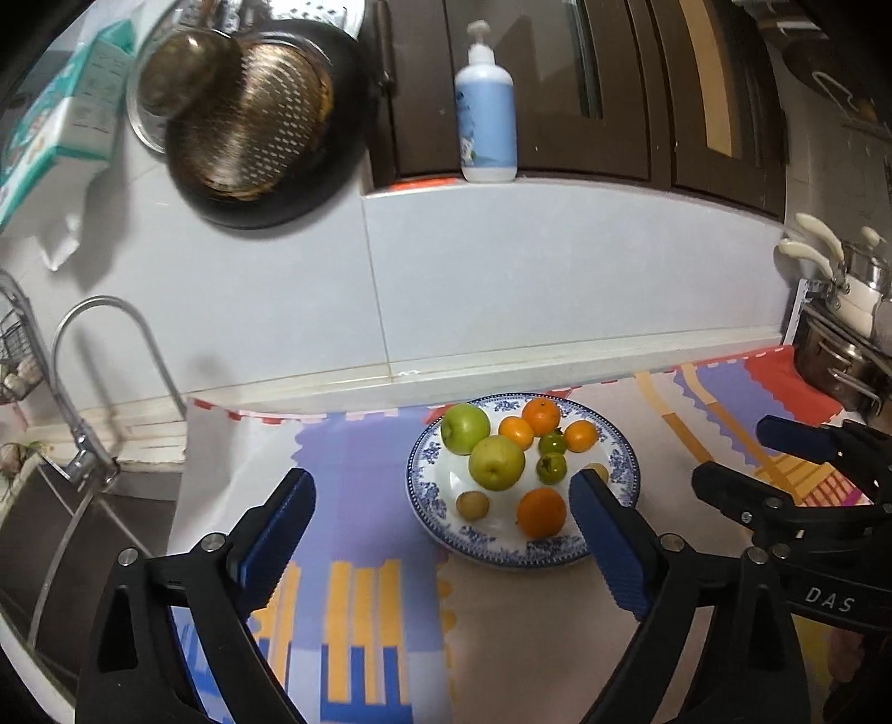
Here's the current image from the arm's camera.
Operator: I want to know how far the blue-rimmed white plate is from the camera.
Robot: about 307 mm
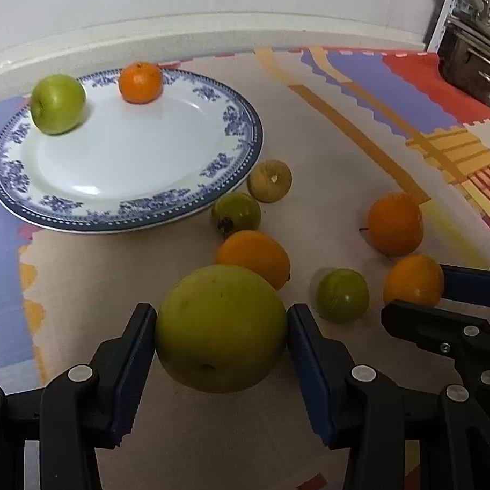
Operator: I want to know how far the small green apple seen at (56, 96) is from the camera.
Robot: about 220 mm
